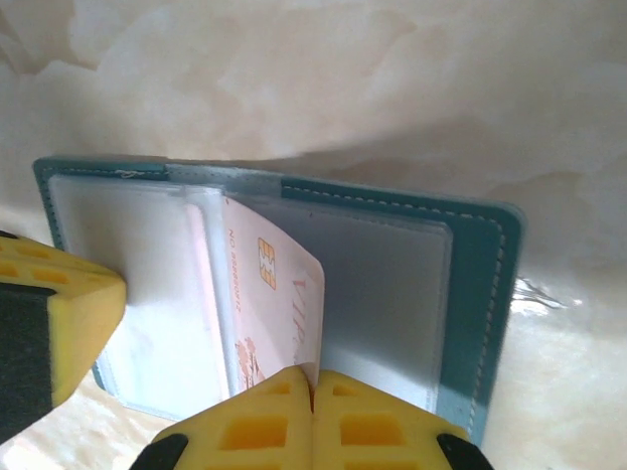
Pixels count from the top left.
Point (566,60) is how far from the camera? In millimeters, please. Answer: 80 millimeters
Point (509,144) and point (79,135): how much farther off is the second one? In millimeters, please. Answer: 44 millimeters
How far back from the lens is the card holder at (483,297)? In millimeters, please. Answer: 102 millimeters
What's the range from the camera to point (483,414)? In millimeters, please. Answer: 115 millimeters
